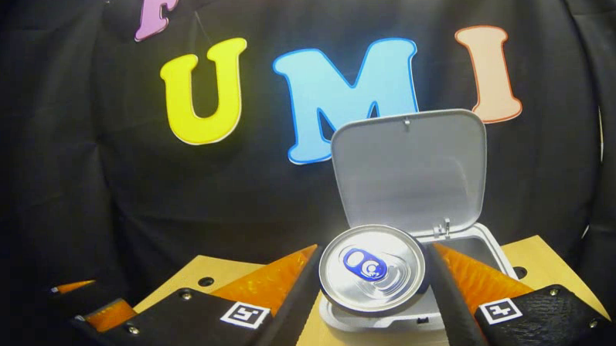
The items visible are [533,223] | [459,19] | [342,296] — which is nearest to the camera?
[342,296]

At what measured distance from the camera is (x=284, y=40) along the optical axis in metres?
0.52

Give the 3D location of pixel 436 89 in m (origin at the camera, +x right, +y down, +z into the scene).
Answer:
(0.288, -0.217, 0.475)

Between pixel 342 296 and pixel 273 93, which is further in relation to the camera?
pixel 273 93

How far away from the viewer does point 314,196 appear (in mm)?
609

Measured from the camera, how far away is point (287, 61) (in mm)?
528

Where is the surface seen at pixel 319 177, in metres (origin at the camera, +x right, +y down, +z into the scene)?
(0.028, 0.012, 0.592)

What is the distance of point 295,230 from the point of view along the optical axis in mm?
648

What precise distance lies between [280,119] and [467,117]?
1.402 feet

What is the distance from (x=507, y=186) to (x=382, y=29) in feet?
1.88

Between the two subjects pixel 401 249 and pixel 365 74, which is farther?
pixel 365 74

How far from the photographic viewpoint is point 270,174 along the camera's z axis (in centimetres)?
61.2

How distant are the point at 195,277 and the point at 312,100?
2.240ft

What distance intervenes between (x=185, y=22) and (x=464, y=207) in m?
0.84

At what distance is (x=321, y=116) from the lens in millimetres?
547

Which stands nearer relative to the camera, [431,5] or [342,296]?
[342,296]

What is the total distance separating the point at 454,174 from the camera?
0.26m

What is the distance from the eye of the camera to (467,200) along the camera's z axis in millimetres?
272

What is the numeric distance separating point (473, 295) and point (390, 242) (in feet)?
0.21

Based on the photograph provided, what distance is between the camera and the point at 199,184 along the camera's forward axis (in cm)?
66.4

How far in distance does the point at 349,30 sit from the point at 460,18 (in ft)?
0.95

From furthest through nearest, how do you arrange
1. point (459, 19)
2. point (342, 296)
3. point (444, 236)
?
point (459, 19) → point (444, 236) → point (342, 296)

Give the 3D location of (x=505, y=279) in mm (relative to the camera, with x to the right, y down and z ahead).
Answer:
(87, 64, 79)
